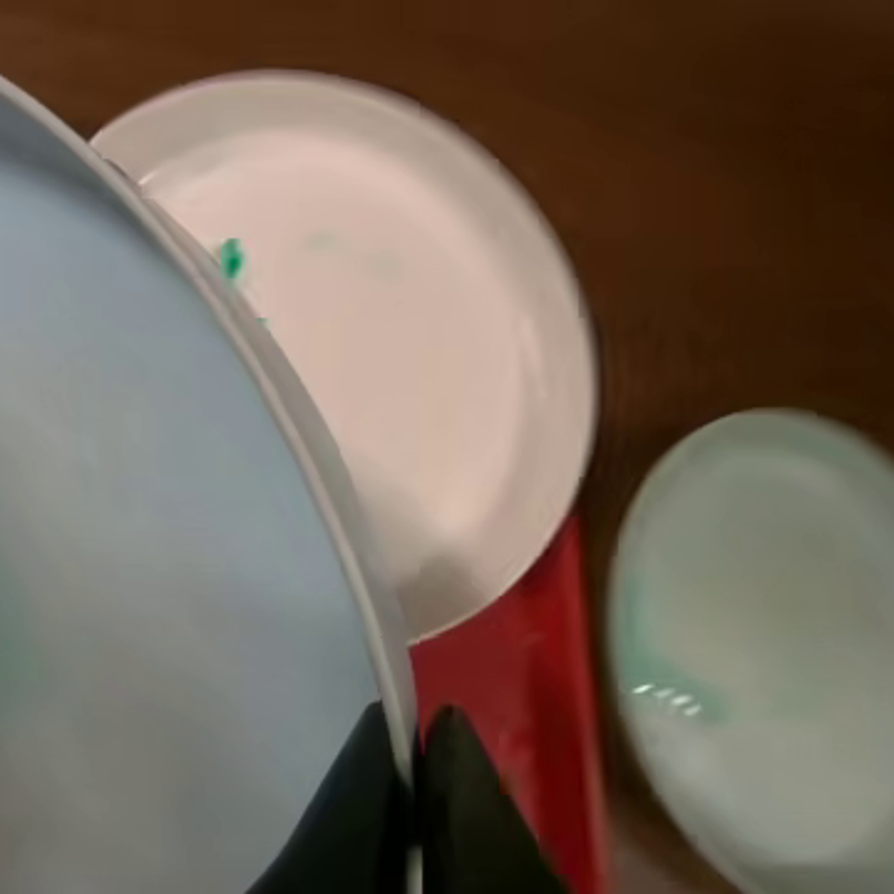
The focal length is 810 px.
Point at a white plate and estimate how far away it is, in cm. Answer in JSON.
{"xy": [406, 281], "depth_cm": 28.8}
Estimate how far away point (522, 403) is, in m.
0.282
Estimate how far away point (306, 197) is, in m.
0.276
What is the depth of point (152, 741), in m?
0.122
